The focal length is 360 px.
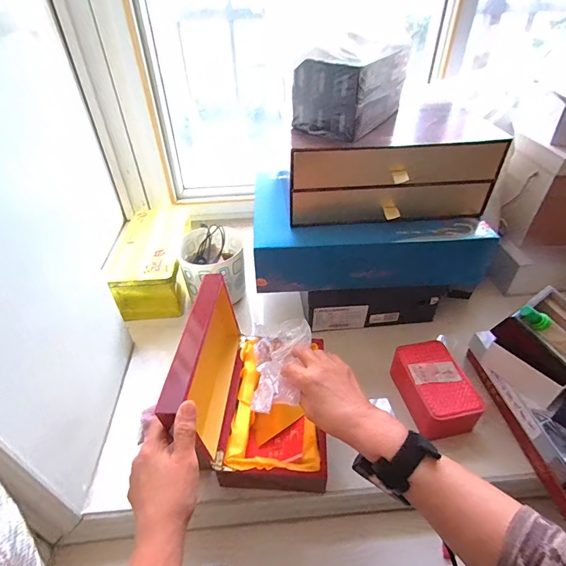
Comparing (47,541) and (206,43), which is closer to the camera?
(47,541)

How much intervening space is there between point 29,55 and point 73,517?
0.82 m

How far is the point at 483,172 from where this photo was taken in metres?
0.57

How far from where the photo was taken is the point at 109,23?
697 millimetres

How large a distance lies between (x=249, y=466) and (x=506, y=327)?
0.40m

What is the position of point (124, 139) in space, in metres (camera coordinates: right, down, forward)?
(-0.370, -0.336, 0.837)

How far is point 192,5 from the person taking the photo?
0.81 m

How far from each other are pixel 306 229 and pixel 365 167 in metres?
0.14

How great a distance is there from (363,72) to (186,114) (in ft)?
2.07

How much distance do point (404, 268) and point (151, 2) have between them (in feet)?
2.63

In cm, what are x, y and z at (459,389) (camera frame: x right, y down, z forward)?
(25.5, 15.5, 51.8)

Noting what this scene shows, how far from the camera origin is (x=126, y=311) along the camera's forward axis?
683 mm

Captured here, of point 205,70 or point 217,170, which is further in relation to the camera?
point 217,170

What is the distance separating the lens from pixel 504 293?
2.455 feet

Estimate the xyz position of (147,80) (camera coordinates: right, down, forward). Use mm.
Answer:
(-292, -436, 770)

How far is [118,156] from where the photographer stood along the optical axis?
2.797 ft

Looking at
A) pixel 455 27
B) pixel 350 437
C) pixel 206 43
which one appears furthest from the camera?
pixel 206 43

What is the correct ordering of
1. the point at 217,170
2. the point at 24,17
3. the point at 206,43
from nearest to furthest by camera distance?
the point at 24,17 < the point at 206,43 < the point at 217,170

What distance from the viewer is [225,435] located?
0.48m

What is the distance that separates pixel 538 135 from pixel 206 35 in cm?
97.9

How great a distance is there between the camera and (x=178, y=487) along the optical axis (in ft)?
1.05

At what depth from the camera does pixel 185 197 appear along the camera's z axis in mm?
967

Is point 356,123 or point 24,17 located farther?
point 24,17
